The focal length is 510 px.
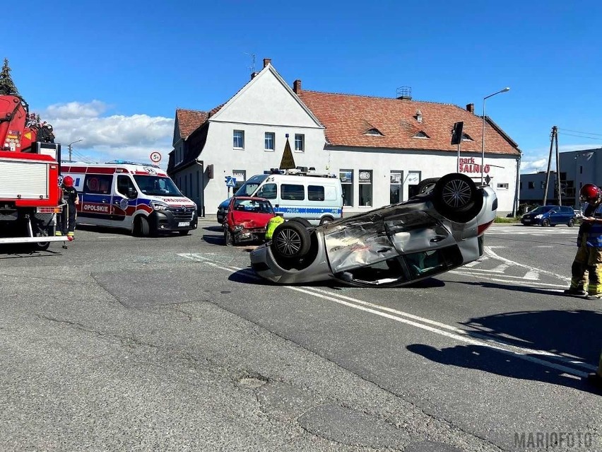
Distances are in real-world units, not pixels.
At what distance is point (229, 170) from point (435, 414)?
32462 millimetres

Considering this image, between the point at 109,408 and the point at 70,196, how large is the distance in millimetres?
13521

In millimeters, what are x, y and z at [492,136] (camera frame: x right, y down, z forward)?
(16817, -7866, 44844)

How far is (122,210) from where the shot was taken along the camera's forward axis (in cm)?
1761

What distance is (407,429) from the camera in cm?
338

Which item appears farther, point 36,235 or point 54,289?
point 36,235

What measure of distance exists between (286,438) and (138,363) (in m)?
1.91

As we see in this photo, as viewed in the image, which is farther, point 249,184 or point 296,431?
point 249,184

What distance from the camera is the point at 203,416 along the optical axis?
352 cm

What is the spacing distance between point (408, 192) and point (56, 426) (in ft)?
129

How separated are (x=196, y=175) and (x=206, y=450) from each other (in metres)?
35.1

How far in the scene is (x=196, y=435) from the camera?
10.7 feet

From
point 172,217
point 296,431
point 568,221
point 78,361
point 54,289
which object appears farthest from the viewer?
point 568,221

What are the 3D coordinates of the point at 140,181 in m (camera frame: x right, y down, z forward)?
(-5.54, -1.54, 17.72)

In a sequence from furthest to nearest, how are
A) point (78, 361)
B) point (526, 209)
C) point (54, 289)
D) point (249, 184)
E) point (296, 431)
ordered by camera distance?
point (526, 209) → point (249, 184) → point (54, 289) → point (78, 361) → point (296, 431)

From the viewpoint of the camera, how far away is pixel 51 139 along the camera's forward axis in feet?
46.3

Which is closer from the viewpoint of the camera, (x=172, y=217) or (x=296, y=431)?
(x=296, y=431)

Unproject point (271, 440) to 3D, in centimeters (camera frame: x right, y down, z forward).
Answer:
(-18, 135, 321)

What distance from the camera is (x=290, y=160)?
26281 millimetres

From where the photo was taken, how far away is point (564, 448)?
319 cm

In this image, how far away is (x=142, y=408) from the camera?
11.9ft

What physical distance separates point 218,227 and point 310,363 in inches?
727

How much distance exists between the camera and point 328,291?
8078 mm
